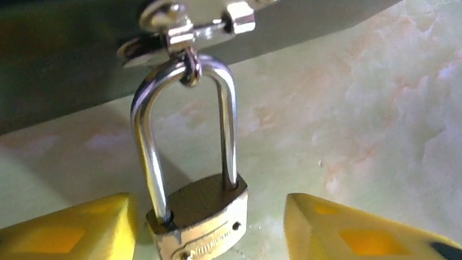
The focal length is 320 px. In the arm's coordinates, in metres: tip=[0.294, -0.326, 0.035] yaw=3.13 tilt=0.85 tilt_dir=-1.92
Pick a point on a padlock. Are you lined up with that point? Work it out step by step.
Padlock: at (199, 224)
Where the gripper would land if it went straight down: (210, 189)
Offset right in the image ~ -0.004 m
Offset up in the image ~ -0.009 m
Image right, in the arm's axes = (cos(yaw), sin(yaw)) = (cos(3.13), sin(3.13)) = (-1.000, 0.012)
Image up, in the arm's axes = (-sin(yaw), cos(yaw)) = (-0.012, -1.000)
Move = offset right * image right + offset up * image up = -0.004 * (-1.000, 0.012) + (-0.009) * (-0.012, -1.000) = (0.004, 0.009) m
Goal = tip + move = (0.294, -0.326) + (0.004, 0.009) = (0.298, -0.317) m
Length of the move = sqrt(0.004**2 + 0.009**2) = 0.010 m
Lined up (within 0.02 m)? 0.010 < 0.02, so yes
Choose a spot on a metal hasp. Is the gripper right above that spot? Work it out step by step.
Metal hasp: at (215, 6)
Where the gripper would land if it went straight down: (210, 189)
Offset right in the image ~ -0.020 m
Offset up in the image ~ 0.025 m
Image right, in the arm's axes = (cos(yaw), sin(yaw)) = (cos(3.13), sin(3.13)) = (-1.000, 0.012)
Image up, in the arm's axes = (-sin(yaw), cos(yaw)) = (-0.012, -1.000)
Move = offset right * image right + offset up * image up = -0.020 * (-1.000, 0.012) + 0.025 * (-0.012, -1.000) = (0.020, -0.025) m
Goal = tip + move = (0.294, -0.326) + (0.020, -0.025) = (0.314, -0.351) m
Length of the move = sqrt(0.020**2 + (-0.025)**2) = 0.032 m
Lined up (within 0.02 m)? 0.032 >= 0.02, so no
